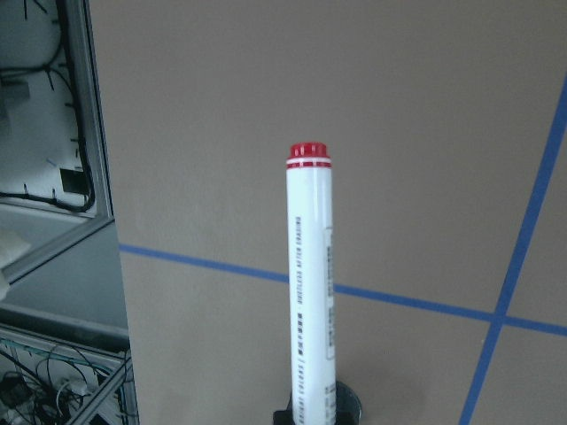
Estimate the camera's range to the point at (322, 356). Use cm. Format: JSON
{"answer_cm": 12.6}
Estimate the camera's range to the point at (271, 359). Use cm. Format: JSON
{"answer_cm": 47.2}
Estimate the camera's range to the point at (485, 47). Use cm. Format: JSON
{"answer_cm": 29.1}
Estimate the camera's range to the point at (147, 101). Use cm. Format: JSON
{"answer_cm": 37.4}
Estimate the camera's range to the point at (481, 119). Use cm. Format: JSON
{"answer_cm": 31.0}
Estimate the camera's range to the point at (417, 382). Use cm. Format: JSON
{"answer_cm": 43.4}
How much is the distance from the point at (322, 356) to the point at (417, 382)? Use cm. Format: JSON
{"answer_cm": 36.1}
